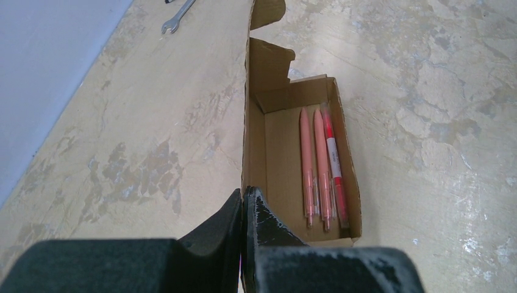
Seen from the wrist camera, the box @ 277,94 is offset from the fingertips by 26 mm to the right.
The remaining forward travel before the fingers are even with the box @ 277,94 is 184 mm.
